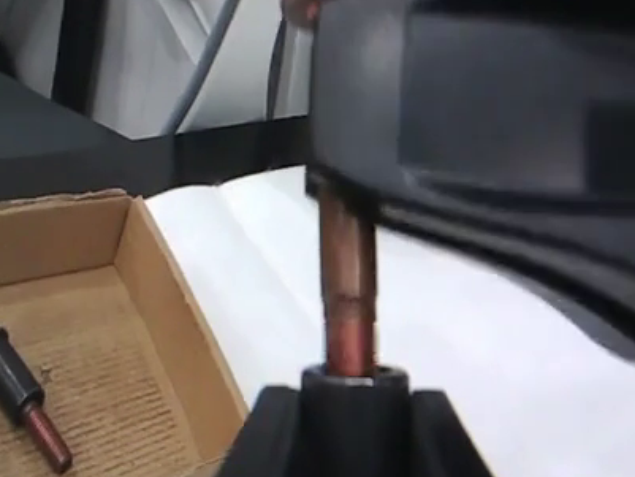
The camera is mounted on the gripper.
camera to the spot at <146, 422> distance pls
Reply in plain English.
In camera coordinates, the spot at <146, 422> has a depth of 38.9 cm.
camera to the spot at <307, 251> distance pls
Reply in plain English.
In camera coordinates, the spot at <307, 251> has a depth of 52.9 cm.
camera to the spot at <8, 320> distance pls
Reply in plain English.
In camera coordinates, the spot at <8, 320> has a depth of 41.0 cm.
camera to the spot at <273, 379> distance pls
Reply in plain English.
In camera coordinates, the spot at <273, 379> has a depth of 43.2 cm.
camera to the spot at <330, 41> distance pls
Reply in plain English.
In camera coordinates, the spot at <330, 41> has a depth of 11.9 cm.
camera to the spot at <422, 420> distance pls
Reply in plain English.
In camera coordinates, the spot at <422, 420> has a depth of 10.6 cm.
